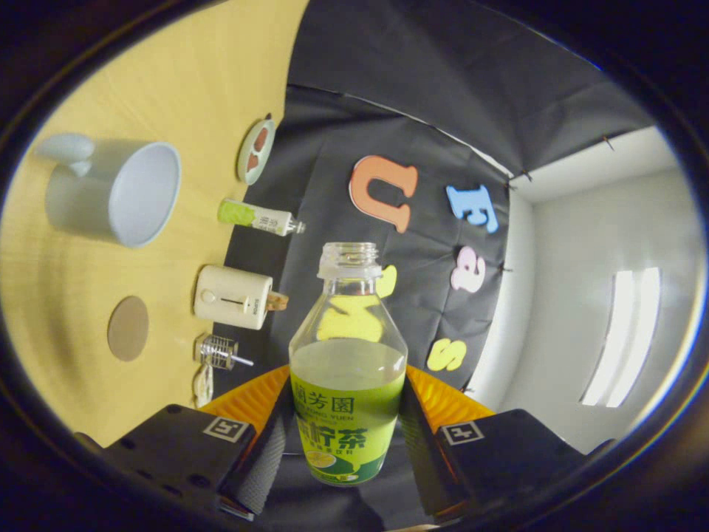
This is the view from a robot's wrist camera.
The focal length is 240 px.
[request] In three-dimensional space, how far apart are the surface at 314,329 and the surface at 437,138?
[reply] 1.116 m or so.
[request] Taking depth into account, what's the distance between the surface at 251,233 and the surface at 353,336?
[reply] I'd say 0.703 m.
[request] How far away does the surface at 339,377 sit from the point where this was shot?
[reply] Depth: 0.095 m.
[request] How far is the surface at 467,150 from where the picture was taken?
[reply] Estimated at 0.948 m.
